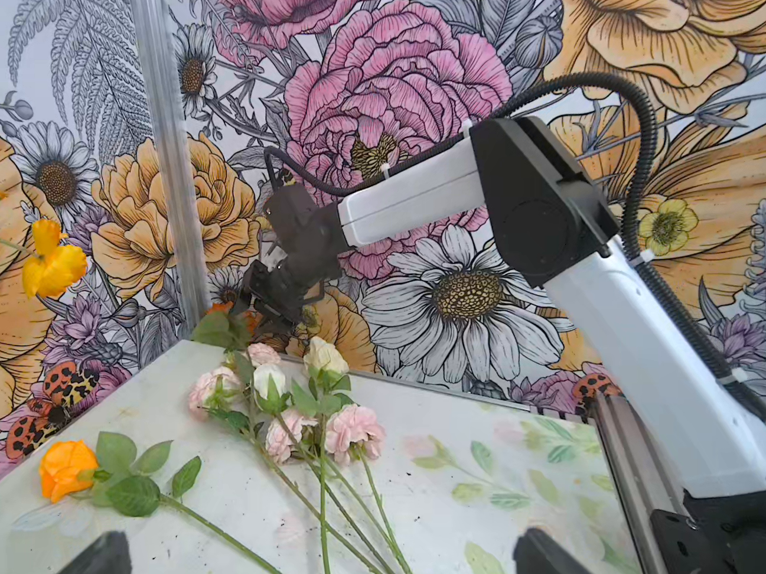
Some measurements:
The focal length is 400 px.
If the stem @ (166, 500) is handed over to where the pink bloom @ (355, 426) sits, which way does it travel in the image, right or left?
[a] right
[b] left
a

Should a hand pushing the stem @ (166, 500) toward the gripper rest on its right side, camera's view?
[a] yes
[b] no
b

